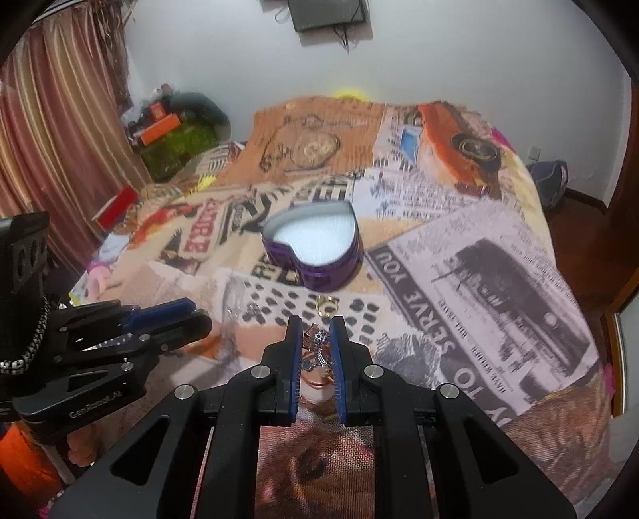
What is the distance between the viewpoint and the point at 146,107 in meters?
1.12

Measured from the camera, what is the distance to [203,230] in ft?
1.12

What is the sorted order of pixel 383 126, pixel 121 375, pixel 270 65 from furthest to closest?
1. pixel 270 65
2. pixel 383 126
3. pixel 121 375

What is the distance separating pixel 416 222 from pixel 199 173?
1070 mm

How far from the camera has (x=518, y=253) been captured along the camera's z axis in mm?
192

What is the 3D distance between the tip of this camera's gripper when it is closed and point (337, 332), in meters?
0.03

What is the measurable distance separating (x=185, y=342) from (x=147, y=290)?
186 mm

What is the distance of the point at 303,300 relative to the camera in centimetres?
22.1

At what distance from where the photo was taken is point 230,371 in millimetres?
166

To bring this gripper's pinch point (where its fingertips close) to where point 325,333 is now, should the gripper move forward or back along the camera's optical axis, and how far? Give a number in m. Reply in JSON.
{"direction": "forward", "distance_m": 0.061}

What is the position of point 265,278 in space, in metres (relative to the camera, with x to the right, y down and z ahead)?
(-0.046, 0.014, 0.244)

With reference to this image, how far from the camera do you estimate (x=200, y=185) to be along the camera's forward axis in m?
0.66

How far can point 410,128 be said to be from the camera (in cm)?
58.3

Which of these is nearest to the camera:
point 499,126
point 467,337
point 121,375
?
point 121,375

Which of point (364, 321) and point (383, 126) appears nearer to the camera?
point (364, 321)

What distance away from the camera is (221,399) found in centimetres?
6.7

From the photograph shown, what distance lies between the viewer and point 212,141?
1.58 meters

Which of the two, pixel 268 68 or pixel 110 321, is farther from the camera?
pixel 268 68

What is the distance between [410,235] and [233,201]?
0.27 m

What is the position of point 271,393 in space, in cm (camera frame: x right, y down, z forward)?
(-1.3, 4.3, 7.3)

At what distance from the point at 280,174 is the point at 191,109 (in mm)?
1314

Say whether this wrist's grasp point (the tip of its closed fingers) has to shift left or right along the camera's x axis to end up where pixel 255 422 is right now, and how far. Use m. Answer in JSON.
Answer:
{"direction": "left", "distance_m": 0.018}

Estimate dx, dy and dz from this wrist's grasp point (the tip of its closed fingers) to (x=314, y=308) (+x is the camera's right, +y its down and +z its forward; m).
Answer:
(0.001, 0.001, 0.083)

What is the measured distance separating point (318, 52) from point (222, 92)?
0.74 meters

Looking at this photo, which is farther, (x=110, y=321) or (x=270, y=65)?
(x=270, y=65)

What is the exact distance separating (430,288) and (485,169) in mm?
472

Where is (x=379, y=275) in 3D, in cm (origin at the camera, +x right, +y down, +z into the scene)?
(6.2, 1.0, 22.1)
